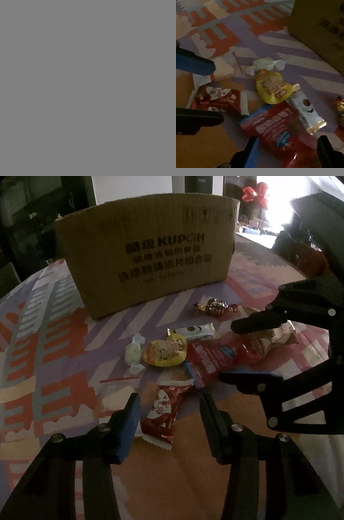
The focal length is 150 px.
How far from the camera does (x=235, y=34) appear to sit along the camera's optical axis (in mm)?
226

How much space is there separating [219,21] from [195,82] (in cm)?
14.2

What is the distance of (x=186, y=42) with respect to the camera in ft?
0.705

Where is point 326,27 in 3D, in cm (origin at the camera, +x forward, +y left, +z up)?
(16.6, -8.1, 7.5)

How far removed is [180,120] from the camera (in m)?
0.085

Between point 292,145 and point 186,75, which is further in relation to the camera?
point 186,75

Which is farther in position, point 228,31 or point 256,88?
point 228,31

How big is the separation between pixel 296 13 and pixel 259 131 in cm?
16.7

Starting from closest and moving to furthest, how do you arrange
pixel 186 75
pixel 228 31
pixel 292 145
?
pixel 292 145 < pixel 186 75 < pixel 228 31

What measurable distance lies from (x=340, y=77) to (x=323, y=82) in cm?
3.2

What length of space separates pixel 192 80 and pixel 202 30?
108 millimetres

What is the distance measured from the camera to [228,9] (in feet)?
0.909

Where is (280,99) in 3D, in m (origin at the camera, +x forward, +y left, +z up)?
(0.147, -0.020, -0.015)

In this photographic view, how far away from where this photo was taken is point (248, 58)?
0.643 ft

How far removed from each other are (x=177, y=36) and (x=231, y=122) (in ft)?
0.633

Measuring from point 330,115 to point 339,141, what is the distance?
0.033m

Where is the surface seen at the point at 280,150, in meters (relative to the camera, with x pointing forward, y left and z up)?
(0.108, -0.015, -0.053)

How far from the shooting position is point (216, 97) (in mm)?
140

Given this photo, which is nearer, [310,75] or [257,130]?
[257,130]

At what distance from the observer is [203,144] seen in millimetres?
132

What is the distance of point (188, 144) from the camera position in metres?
0.131

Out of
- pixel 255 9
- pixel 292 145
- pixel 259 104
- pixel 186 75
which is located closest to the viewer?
pixel 292 145

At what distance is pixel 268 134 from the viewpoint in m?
0.120
